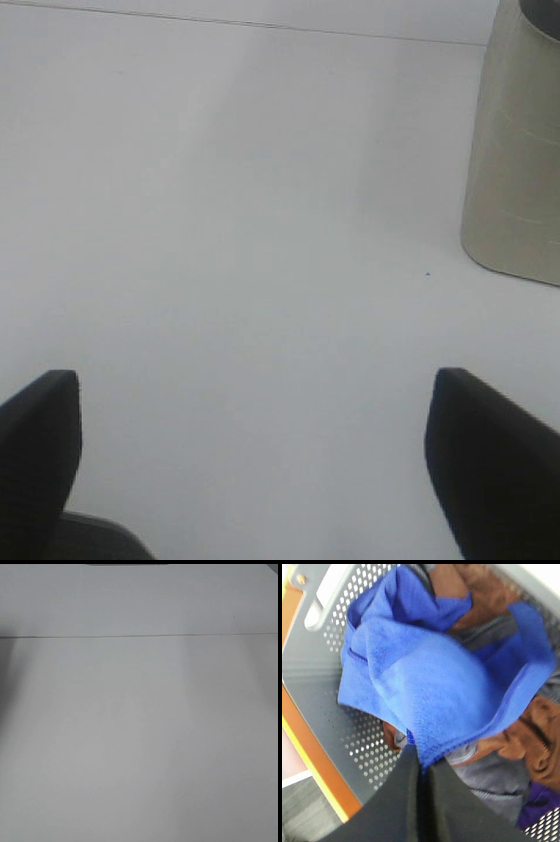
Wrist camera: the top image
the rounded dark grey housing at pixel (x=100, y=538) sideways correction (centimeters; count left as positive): 8.2
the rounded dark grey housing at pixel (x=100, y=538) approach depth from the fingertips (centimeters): 15.2
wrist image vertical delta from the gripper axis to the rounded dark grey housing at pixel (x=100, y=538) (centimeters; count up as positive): -19.1
